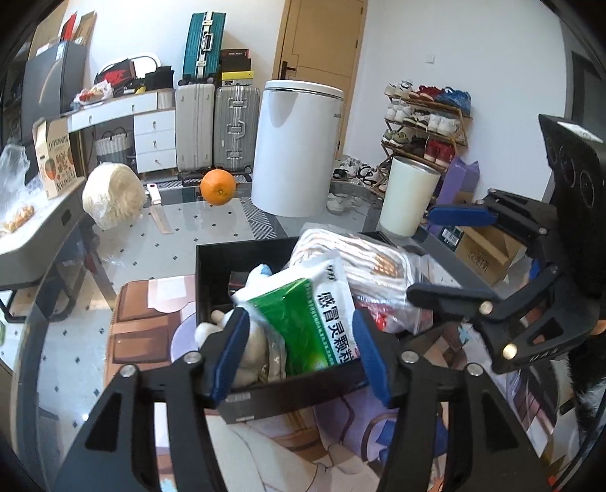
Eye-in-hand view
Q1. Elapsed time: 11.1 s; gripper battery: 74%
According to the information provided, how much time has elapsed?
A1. 11.1 s

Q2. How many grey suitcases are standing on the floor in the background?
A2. Two

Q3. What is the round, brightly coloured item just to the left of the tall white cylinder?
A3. An orange

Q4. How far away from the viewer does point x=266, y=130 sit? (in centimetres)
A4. around 32.4 centimeters

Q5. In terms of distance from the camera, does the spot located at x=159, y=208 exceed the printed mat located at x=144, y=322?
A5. yes

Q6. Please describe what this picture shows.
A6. A black gripper is positioned over an open black box of packaged items on a table with a printed mat, in a room with suitcases, a white desk and a shoe rack in the background.

